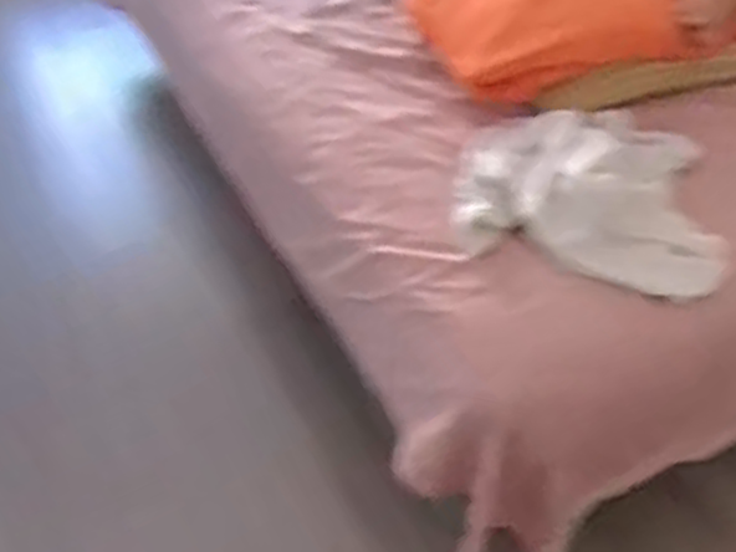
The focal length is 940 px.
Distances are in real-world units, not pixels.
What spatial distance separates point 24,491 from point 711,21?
1254mm

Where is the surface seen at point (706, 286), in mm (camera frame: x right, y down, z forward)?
(412, 13, 1139)

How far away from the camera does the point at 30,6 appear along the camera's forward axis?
2.193 meters

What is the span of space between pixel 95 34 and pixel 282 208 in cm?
107.1

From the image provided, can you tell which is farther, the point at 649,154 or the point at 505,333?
the point at 649,154

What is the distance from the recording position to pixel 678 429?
4.036 ft

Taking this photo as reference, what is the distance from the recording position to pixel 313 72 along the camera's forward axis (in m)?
1.391

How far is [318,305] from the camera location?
141.0 cm

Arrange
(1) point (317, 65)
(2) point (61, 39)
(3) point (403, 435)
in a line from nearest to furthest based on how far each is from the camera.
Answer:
(3) point (403, 435), (1) point (317, 65), (2) point (61, 39)

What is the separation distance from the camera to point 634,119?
1.308 meters

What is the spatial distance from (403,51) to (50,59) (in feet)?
3.862

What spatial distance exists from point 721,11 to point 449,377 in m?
0.668

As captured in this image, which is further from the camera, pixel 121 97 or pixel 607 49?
pixel 121 97

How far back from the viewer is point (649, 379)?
1.142m

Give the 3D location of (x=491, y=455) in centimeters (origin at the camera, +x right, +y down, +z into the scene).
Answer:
(15.5, 22.5, 117.1)

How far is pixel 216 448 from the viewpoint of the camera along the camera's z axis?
1.489 m

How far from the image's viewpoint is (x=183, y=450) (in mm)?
1508

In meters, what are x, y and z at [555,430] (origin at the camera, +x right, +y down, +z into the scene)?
(0.232, 0.192, 1.162)

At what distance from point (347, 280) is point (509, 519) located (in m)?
0.390

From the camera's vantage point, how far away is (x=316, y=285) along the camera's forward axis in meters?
1.413

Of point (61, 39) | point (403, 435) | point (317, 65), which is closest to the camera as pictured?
point (403, 435)

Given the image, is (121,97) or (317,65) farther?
(121,97)

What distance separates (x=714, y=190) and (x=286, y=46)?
68.3 centimetres
